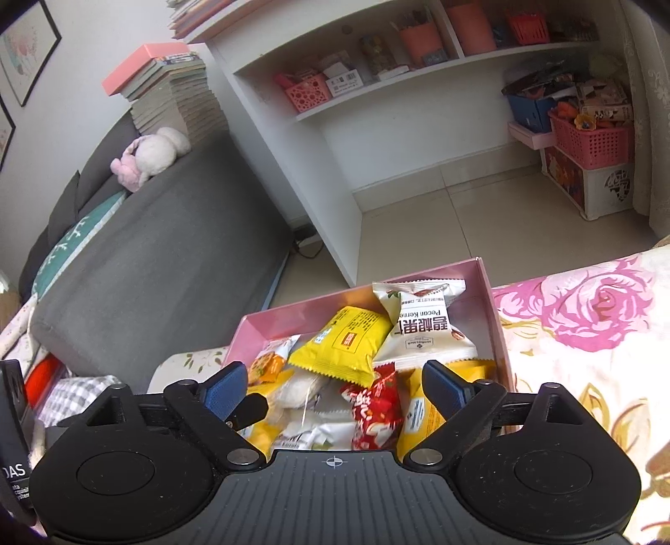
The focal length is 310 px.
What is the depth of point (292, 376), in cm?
24.5
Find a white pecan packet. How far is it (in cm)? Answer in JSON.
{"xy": [423, 327], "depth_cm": 21.4}
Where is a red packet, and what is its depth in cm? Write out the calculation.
Pixel: (373, 411)
Endpoints: (351, 413), (400, 403)
Span in the image = √((400 − 351)² + (413 − 403)²) = 50 px
Actual span ≈ 3.4 cm
Distance from the camera = focal length × actual span / span in the image = 310 × 3.4 / 50 = 21.1 cm
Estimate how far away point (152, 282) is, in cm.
55.5
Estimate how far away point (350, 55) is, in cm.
70.3
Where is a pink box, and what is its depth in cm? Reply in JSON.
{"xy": [314, 310], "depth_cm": 31.2}
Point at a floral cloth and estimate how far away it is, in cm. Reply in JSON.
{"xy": [586, 319], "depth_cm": 19.5}
